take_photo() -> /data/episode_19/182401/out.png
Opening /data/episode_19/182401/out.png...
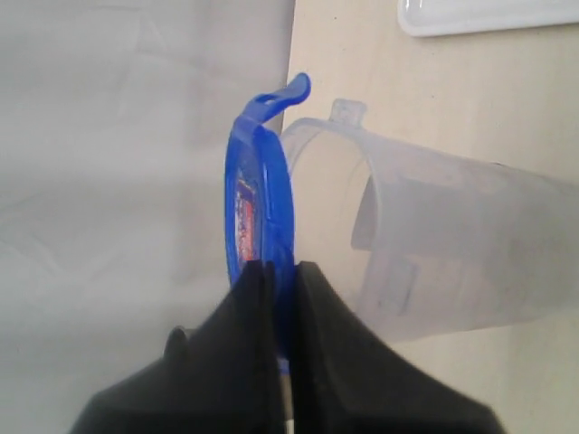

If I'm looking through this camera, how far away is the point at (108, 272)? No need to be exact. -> Around 48 centimeters.
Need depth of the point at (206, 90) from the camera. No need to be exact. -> 51 centimeters, roughly.
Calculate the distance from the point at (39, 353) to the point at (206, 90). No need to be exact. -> Straight line: 32 centimeters.
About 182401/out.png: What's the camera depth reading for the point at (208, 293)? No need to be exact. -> Depth: 53 centimeters.
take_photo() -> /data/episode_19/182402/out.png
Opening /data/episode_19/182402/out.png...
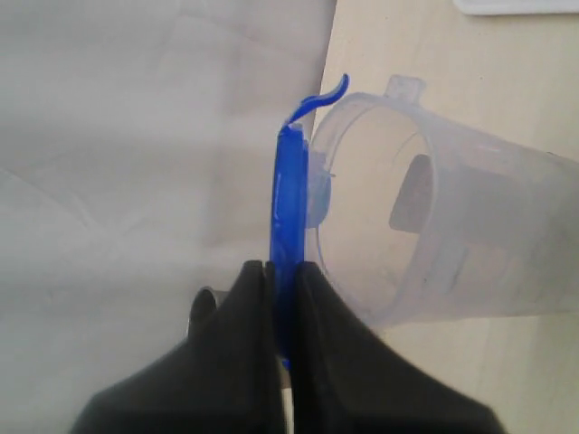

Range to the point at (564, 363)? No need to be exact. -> The camera is 25 centimeters from the point at (564, 363).
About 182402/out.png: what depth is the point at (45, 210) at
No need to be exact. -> Roughly 45 centimeters.
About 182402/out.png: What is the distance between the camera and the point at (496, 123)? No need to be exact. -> 31 centimeters from the camera.
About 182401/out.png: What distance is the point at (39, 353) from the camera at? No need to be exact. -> Somewhere near 45 centimeters.
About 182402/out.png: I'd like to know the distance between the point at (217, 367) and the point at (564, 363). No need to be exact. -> Around 25 centimeters, point to point.
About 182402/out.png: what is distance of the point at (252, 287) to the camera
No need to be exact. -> Roughly 10 centimeters from the viewpoint.
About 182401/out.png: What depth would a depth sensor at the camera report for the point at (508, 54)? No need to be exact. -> Estimated at 28 centimeters.
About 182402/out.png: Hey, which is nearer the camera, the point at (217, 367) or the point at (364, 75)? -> The point at (217, 367), it seems.
